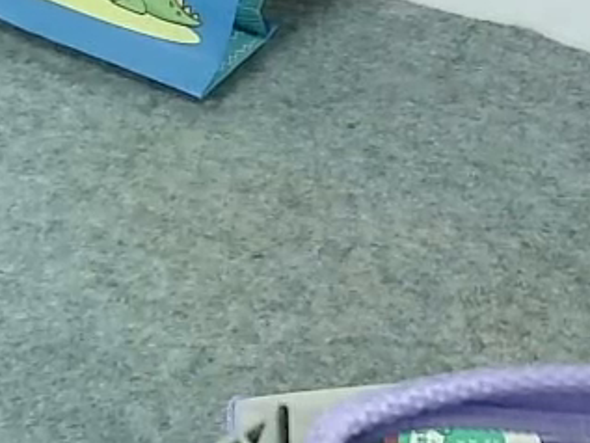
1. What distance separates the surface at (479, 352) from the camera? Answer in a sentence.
The image puts the surface at (479, 352) at a depth of 34.2 centimetres.
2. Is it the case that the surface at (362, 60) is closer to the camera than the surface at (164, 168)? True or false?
False
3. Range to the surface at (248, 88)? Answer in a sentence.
The depth at the surface at (248, 88) is 46.2 centimetres.
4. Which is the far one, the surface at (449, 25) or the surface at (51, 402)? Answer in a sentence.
Ranking the surface at (449, 25) and the surface at (51, 402) by depth, the farther comes out as the surface at (449, 25).
